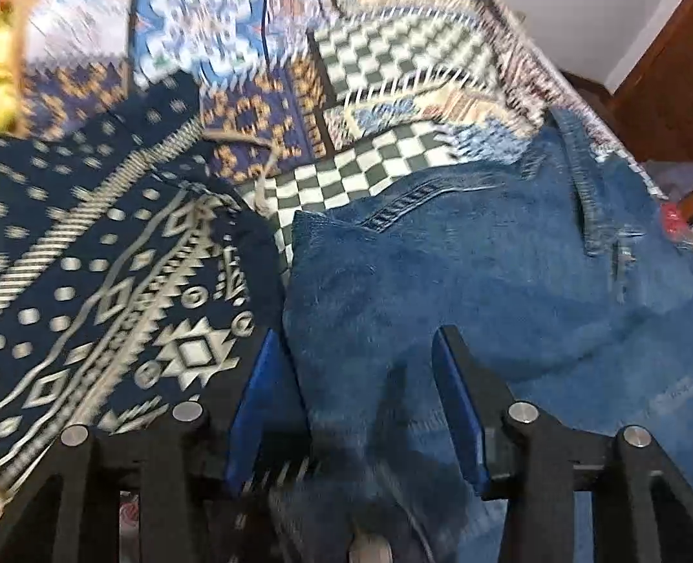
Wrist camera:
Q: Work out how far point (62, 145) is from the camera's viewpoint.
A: That's 224 mm.
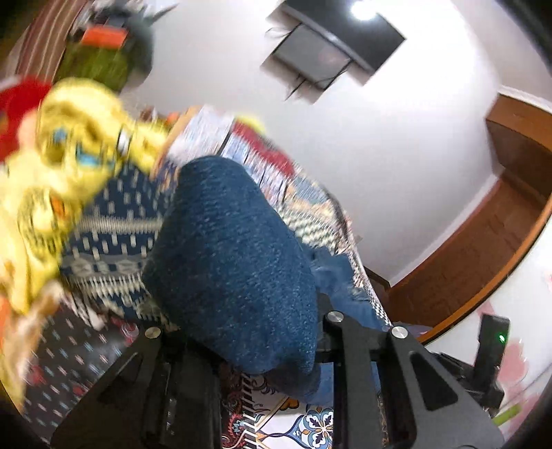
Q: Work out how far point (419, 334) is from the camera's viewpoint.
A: That's 1206 mm.
